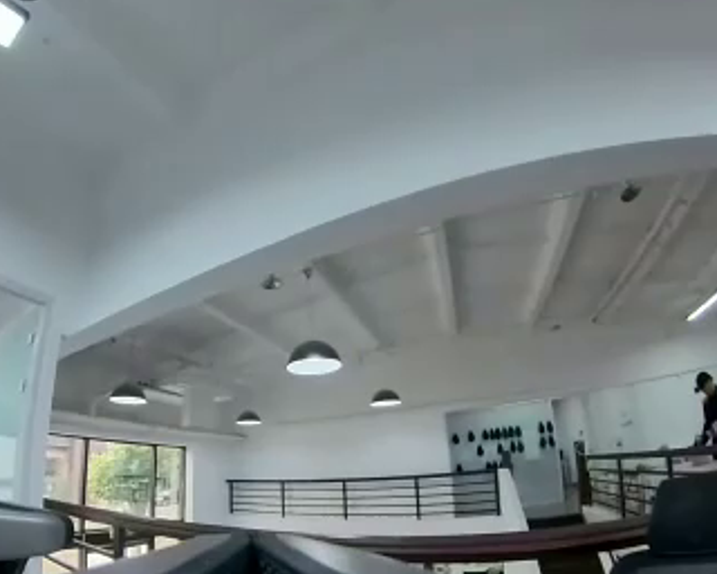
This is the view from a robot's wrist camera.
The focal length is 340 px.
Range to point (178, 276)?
1.647 m
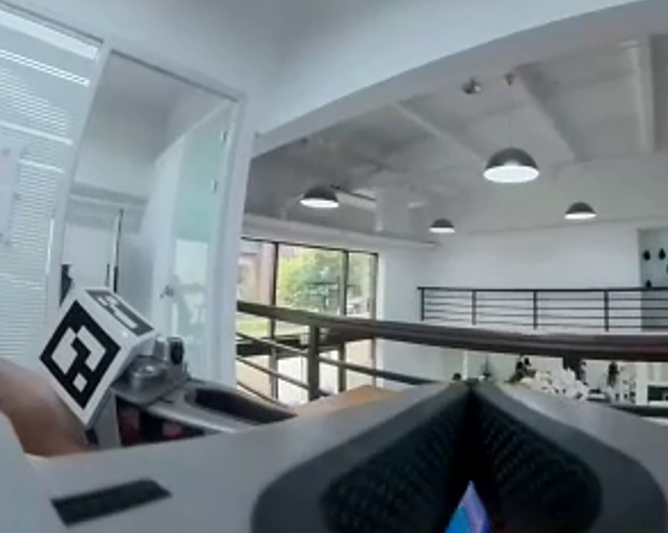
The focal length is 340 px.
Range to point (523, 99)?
3.793 m
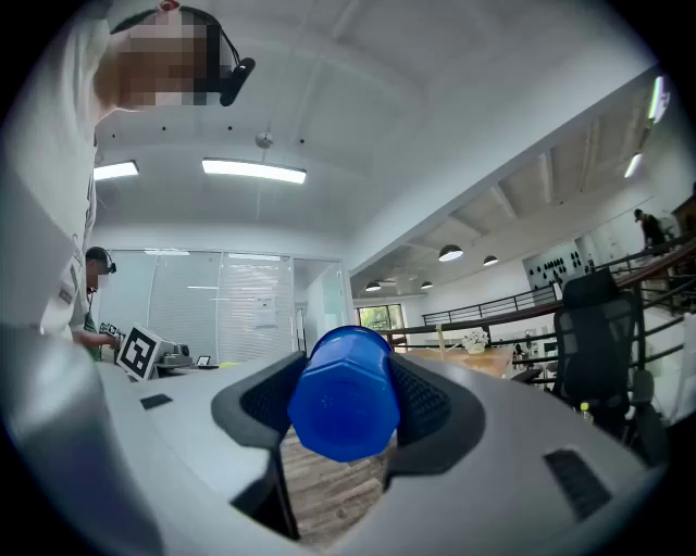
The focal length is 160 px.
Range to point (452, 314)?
7.000 m
